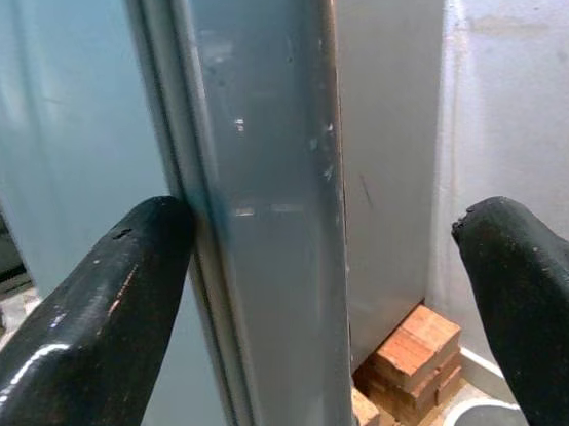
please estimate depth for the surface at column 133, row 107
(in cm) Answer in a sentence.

The image puts the surface at column 133, row 107 at a depth of 9.3cm.

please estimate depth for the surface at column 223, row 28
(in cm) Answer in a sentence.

The image puts the surface at column 223, row 28 at a depth of 7.7cm.

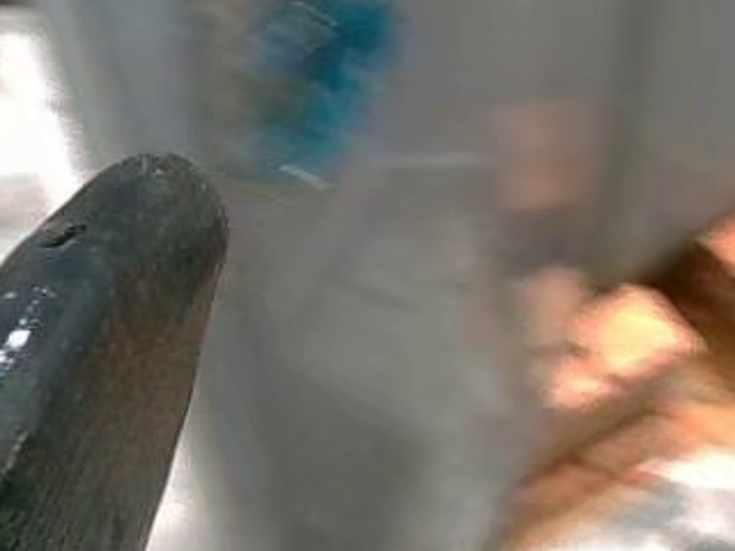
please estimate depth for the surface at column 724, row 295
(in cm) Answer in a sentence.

The image puts the surface at column 724, row 295 at a depth of 87.5cm.

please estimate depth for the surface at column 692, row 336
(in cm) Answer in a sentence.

The image puts the surface at column 692, row 336 at a depth of 95.1cm.

